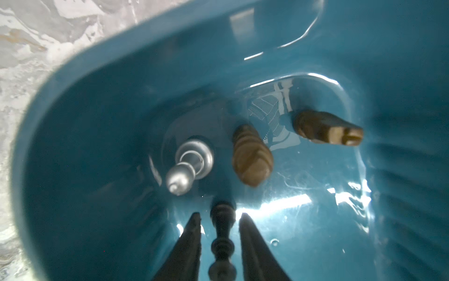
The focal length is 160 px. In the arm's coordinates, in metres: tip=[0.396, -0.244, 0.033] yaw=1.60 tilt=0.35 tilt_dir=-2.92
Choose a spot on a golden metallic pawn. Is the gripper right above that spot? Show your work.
Golden metallic pawn: pixel (317, 126)
Going straight down, the gripper lands at: (222, 215)
Offset right in the picture ≈ 0.047 m
Offset up in the picture ≈ 0.056 m
Picture right, in the arm's axes = (cos(yaw), sin(yaw)) = (cos(1.60), sin(1.60)) = (-0.029, 1.000)
Picture up, in the arm's axes = (-sin(yaw), cos(yaw)) = (-1.000, -0.029)
Move = offset right * picture right + offset up * picture up = 0.047 * (-0.029, 1.000) + 0.056 * (-1.000, -0.029) = (-0.057, 0.045) m
Target = tip + move = (0.396, -0.244) + (-0.057, 0.045) = (0.339, -0.199) m
Length of the move = sqrt((-0.057)^2 + 0.045^2) = 0.073 m
Lined up (within 0.02 m)? 0.073 >= 0.02, so no
